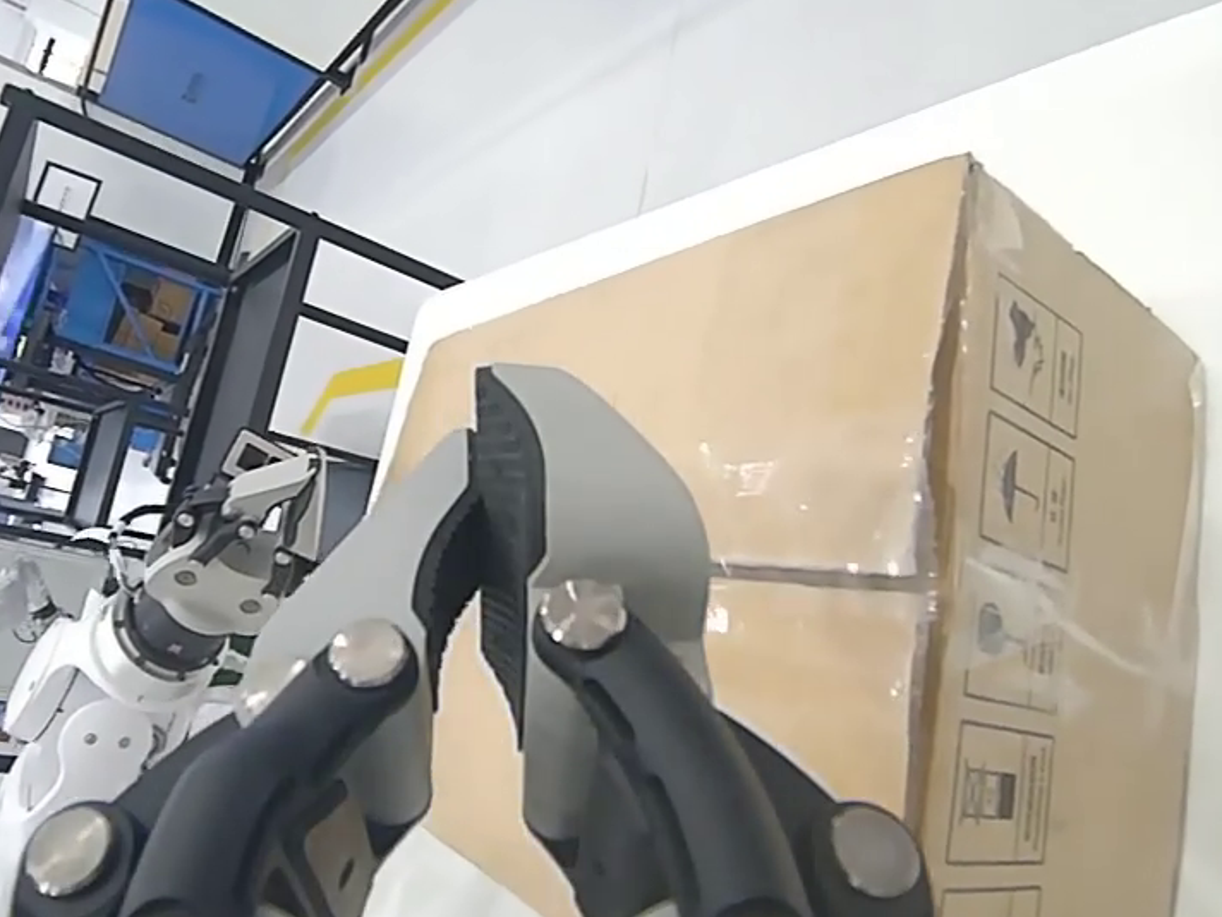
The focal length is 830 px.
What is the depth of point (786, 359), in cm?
25.8
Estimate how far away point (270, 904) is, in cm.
6.6
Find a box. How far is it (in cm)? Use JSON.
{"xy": [936, 443], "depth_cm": 21.1}
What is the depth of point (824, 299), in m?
0.251
